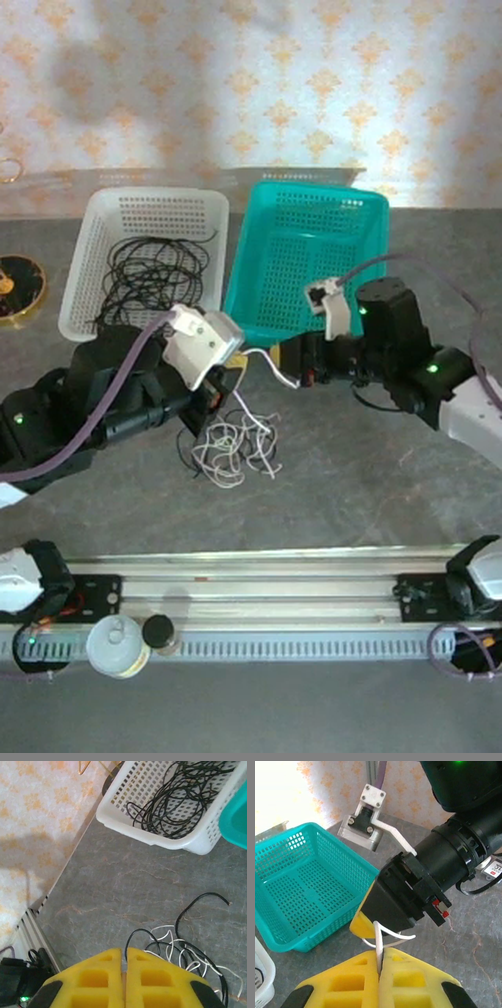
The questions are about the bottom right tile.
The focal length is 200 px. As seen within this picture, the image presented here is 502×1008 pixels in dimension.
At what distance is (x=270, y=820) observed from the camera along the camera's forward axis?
0.606 meters

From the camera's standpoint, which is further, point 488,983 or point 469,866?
point 488,983

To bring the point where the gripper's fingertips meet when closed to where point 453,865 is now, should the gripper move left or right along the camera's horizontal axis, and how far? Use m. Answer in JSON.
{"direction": "right", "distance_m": 0.067}

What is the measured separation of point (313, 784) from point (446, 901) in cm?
65.7

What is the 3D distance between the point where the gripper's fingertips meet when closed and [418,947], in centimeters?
37.5

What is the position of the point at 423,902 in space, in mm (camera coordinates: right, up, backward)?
(38, -15, -170)

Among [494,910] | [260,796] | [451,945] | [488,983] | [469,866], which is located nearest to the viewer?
[469,866]

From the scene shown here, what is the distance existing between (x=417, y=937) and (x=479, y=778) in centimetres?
36.9

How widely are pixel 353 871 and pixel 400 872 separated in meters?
0.349

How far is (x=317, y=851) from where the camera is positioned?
64.6 cm

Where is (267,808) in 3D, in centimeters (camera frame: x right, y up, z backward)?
(-32.2, 21.9, -58.4)

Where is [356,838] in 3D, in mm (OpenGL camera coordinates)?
(-20, 44, -190)

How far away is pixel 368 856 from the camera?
659mm

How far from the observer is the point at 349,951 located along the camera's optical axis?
1.462ft

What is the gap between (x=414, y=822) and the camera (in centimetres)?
84.9

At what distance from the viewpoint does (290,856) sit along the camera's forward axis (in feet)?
2.023

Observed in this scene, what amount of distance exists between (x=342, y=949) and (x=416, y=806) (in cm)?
61.5

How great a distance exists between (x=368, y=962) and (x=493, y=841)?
166 millimetres

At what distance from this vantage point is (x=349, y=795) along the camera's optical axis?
79.9 centimetres

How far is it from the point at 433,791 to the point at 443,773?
0.026 metres

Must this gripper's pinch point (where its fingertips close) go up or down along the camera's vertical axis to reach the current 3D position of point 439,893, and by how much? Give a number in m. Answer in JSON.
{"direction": "up", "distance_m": 0.027}

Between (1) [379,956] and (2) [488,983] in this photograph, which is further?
(2) [488,983]

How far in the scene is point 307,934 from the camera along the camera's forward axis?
36.2 centimetres

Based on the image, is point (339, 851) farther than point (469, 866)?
Yes

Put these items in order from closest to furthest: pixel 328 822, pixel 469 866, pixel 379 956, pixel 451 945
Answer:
pixel 379 956 < pixel 469 866 < pixel 451 945 < pixel 328 822

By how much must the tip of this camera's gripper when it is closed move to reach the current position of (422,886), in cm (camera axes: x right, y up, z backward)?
(3.4, 3.3, -7.3)

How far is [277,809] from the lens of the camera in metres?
0.608
